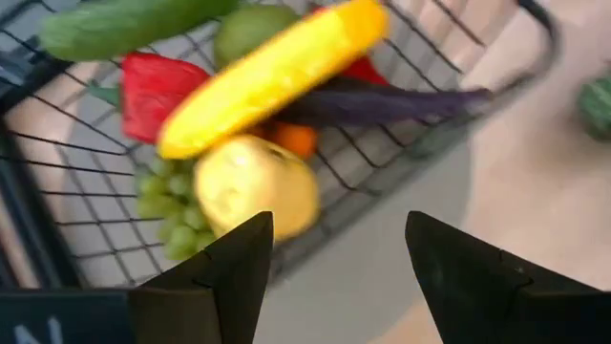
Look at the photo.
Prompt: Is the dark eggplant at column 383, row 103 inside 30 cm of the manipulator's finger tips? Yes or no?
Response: Yes.

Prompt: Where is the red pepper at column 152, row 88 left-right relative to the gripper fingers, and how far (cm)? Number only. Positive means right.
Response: -11.2

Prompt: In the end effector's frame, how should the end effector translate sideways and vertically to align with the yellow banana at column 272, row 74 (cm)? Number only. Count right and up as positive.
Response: [-3.1, 5.0]

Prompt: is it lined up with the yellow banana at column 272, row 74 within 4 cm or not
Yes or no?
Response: No.

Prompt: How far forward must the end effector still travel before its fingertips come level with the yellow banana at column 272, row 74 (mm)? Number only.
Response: 86

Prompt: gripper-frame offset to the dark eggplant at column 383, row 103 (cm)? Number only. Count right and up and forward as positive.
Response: [4.0, 3.0, 11.4]

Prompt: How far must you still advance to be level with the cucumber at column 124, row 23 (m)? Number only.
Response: 0.110

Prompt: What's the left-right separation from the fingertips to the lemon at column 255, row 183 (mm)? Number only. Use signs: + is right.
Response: -37

